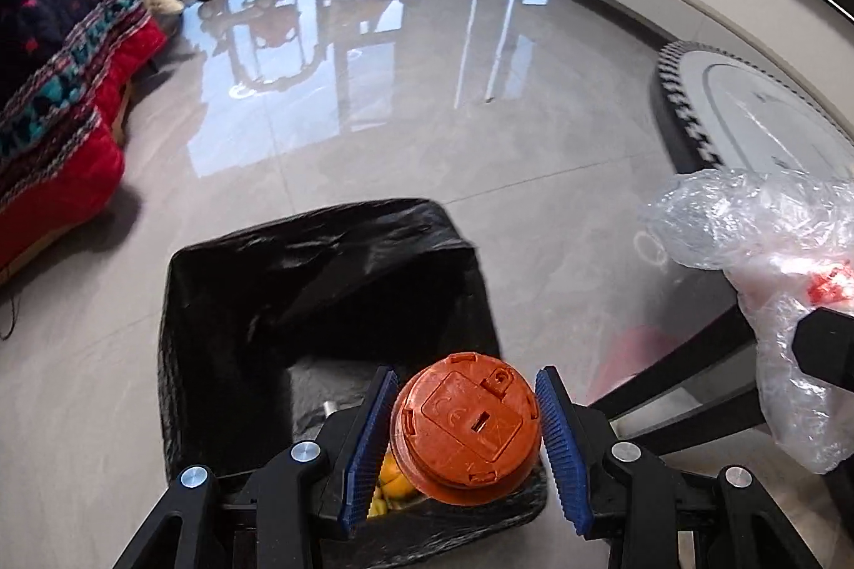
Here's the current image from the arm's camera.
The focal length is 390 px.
Which way the bin at x=229, y=295 moves to reach the orange cap at x=466, y=427, left or right in the image: right.
Looking at the image, the orange cap at x=466, y=427 is positioned relative to the bin at x=229, y=295 in this vertical direction: down.
the depth move for the orange cap at x=466, y=427 to reach the bin at x=229, y=295, relative to the camera, is farther
